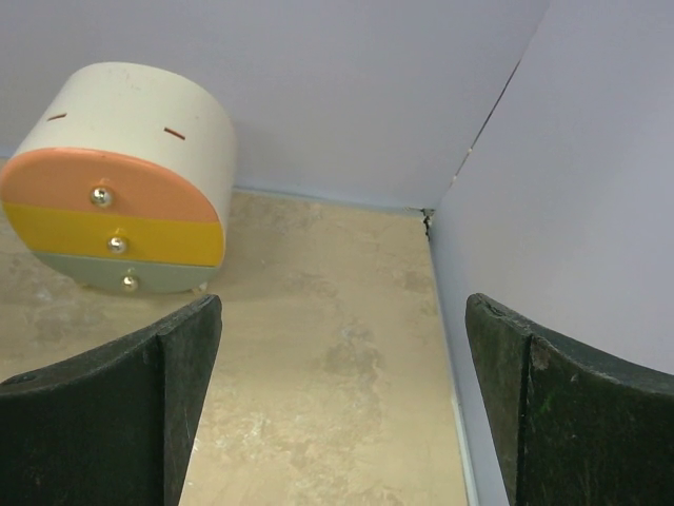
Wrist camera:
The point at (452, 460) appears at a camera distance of 53 cm.
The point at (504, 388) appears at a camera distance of 11 cm.
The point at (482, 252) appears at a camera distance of 62 cm.
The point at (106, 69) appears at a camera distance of 47 cm.
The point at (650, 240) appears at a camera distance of 35 cm.
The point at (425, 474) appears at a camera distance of 52 cm.
